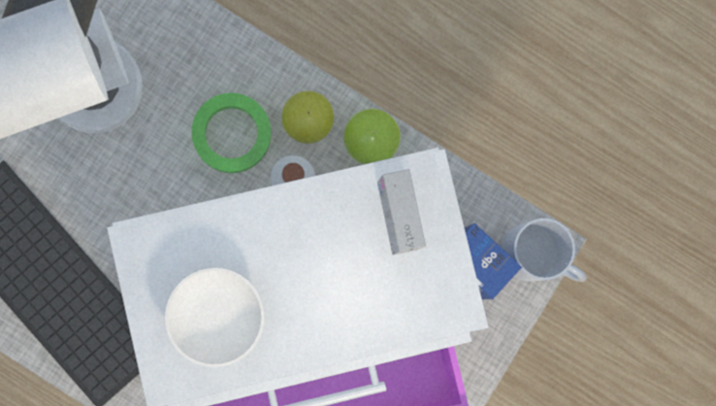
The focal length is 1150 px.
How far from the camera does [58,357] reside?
162.4cm

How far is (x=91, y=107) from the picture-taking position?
1618 millimetres

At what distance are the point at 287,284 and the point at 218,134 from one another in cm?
45.3

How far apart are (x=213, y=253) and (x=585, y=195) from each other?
1.25m

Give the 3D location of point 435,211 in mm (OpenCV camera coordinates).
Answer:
(87, 9, 1308)

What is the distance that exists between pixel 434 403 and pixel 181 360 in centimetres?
39.3

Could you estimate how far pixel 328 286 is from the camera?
4.240 feet

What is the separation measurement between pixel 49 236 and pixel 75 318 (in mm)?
121

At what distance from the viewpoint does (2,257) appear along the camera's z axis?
64.13 inches

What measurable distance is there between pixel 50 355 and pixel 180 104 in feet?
1.33

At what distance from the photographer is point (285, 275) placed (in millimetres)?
1290

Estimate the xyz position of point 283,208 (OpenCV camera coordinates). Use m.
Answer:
(-0.083, 0.006, 1.297)

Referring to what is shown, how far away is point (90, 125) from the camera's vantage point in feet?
5.37

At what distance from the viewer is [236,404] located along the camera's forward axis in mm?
1510

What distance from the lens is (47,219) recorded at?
1641 mm

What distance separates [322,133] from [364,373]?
0.35 m

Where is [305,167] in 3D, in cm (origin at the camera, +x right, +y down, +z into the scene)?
(-7.1, -4.8, 155.4)

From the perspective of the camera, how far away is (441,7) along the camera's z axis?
2.38 meters
